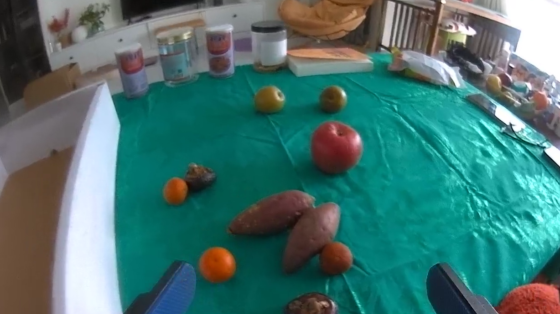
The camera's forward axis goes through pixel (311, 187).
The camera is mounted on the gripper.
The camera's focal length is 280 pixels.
Question: Where in 3D space is the big sweet potato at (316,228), relative to the camera? Use the camera axes x right, y down, z forward and give the answer in cm.
Answer: 0.7, 4.3, 26.6

